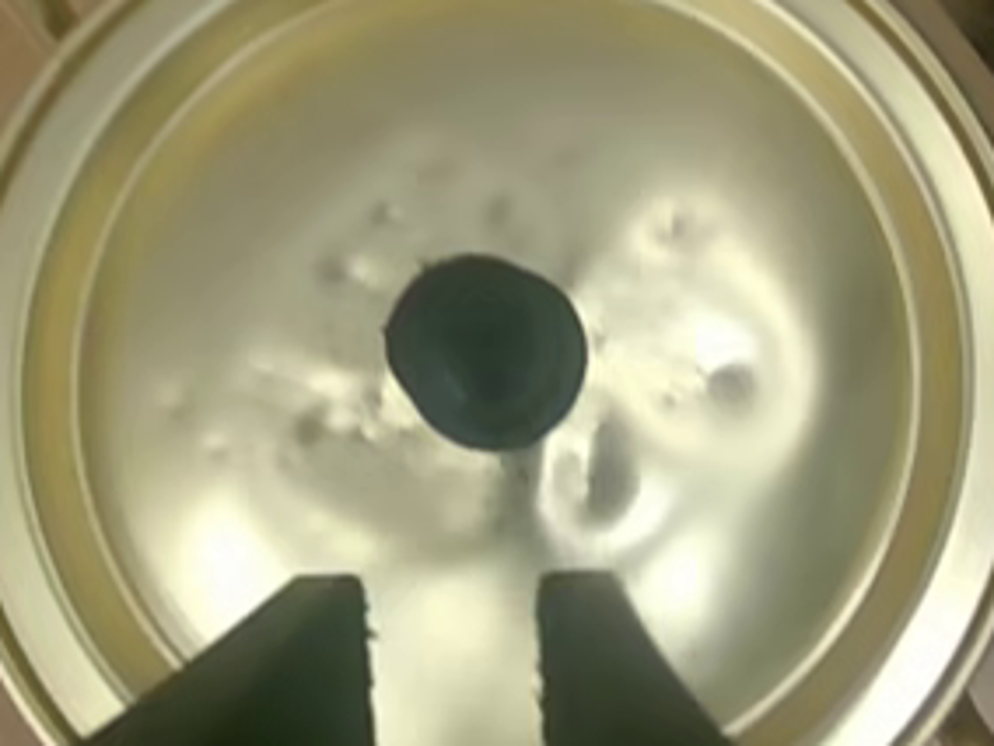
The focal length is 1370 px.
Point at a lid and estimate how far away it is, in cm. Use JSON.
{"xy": [495, 222], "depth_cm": 21.5}
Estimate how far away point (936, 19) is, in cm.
27.3
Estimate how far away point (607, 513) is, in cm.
20.7
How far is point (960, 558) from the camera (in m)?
0.208
